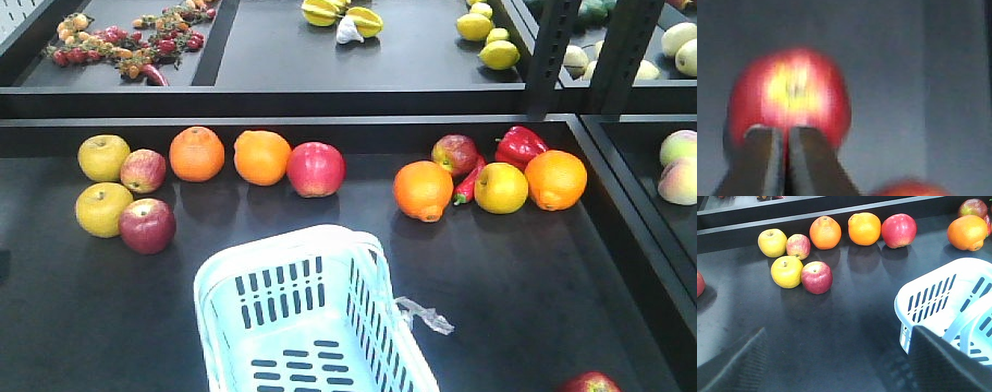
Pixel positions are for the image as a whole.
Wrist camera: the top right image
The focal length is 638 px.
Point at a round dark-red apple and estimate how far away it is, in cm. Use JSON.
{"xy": [788, 87], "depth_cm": 35.9}
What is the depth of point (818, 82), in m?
0.365
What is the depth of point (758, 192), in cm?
9.1
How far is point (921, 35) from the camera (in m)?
0.461
